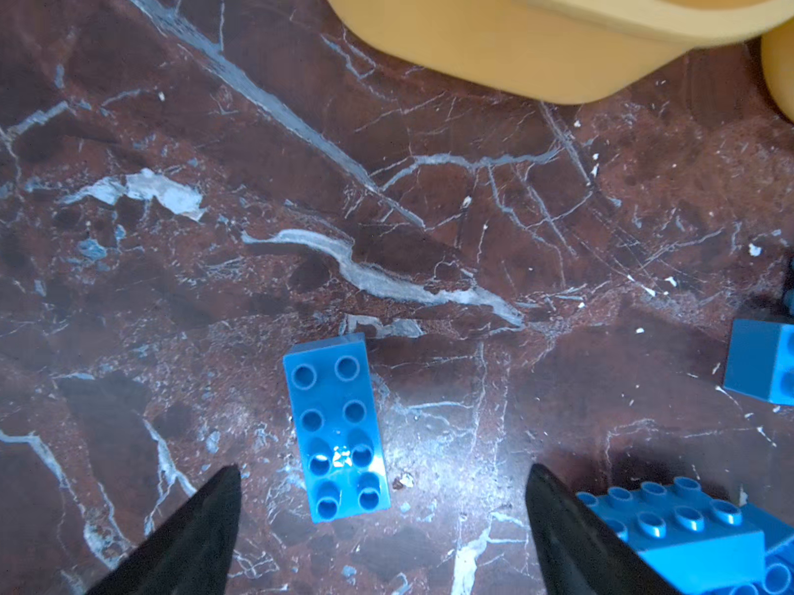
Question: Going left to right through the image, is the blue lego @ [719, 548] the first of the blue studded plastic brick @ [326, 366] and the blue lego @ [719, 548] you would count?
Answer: No.

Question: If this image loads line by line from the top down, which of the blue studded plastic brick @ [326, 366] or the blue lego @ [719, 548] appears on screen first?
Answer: The blue studded plastic brick.

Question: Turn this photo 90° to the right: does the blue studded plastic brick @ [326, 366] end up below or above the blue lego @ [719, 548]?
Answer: Above.

